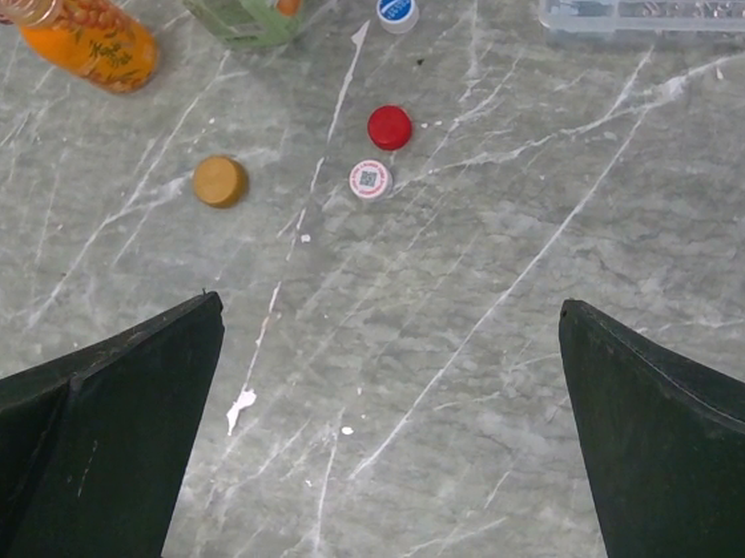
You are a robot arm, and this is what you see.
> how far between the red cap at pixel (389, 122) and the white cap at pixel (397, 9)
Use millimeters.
Close to 87 millimeters.
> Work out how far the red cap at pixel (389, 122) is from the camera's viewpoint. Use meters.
It's 0.42 meters away.
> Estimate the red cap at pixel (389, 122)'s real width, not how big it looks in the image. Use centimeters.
Just about 3 centimeters.
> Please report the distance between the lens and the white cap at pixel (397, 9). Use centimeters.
That's 43 centimeters.
